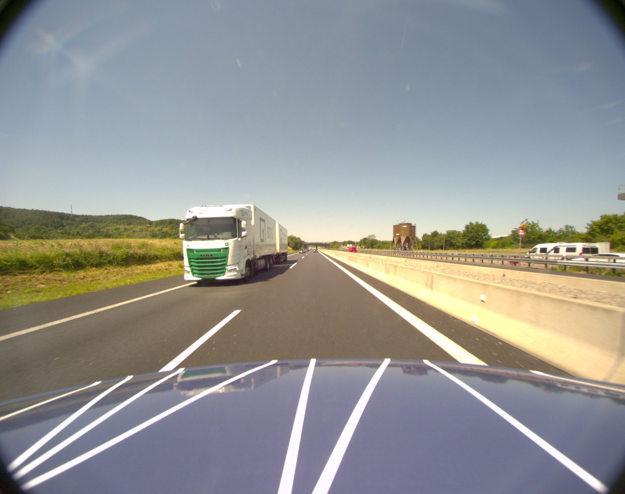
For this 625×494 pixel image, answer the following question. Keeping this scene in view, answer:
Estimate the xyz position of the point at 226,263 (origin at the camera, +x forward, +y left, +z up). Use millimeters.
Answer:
(9329, 3721, -577)

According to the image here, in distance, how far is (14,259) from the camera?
34.3 ft

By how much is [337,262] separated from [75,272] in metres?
19.8

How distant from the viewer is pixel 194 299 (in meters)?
7.59

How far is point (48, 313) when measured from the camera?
637 centimetres

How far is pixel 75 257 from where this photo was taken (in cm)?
1302

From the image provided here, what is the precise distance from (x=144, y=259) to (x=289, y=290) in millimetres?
15878

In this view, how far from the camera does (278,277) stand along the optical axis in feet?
41.2

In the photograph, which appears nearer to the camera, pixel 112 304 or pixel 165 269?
pixel 112 304

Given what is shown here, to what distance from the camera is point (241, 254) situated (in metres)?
9.95

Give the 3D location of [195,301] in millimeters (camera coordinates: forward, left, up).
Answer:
(7338, 3957, -1727)

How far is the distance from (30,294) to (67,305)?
4238 millimetres

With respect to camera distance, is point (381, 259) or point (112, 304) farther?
point (381, 259)

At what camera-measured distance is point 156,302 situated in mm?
7256

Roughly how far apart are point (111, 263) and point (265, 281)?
12.1 meters

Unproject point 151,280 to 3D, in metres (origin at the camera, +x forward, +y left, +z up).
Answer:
(12.78, 9.46, -1.83)

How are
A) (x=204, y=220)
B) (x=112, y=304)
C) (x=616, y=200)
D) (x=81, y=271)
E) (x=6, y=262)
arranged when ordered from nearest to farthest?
(x=112, y=304) < (x=204, y=220) < (x=6, y=262) < (x=81, y=271) < (x=616, y=200)

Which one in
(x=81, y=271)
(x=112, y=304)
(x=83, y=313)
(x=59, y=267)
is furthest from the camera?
(x=81, y=271)

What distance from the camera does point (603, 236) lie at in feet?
176

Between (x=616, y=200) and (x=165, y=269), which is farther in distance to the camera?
(x=616, y=200)

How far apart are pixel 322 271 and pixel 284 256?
11.8 meters

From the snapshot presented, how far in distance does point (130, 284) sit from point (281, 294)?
903 centimetres

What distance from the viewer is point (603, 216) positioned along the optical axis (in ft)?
184
